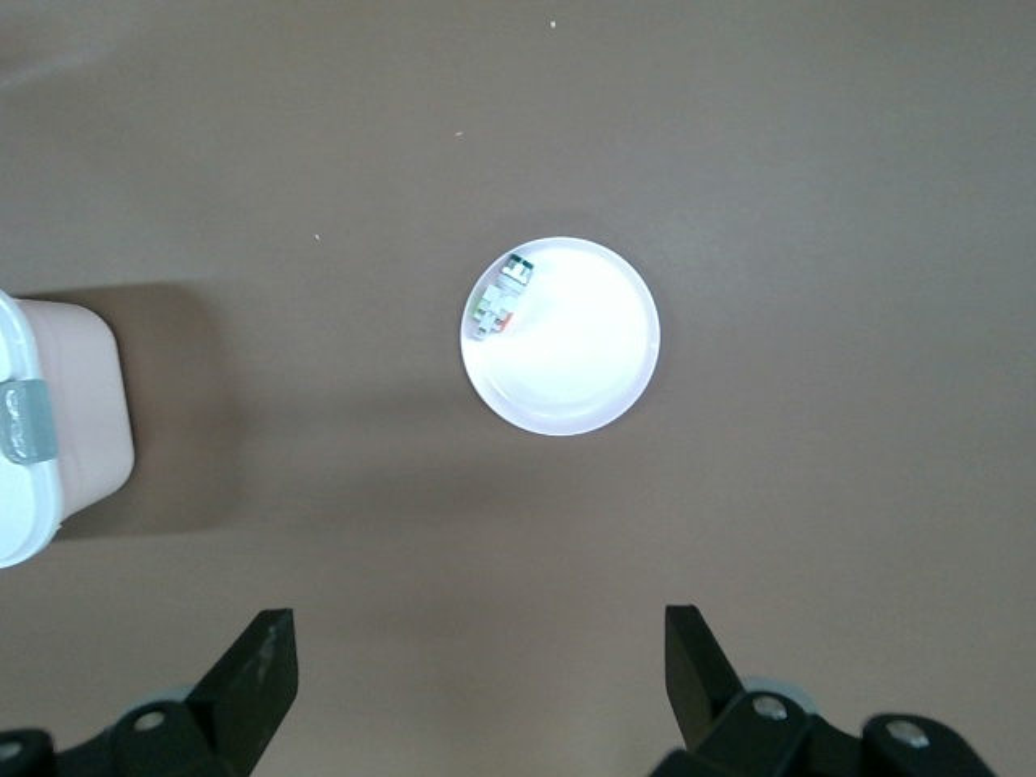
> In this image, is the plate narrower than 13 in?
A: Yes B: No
A
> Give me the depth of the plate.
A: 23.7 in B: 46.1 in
A
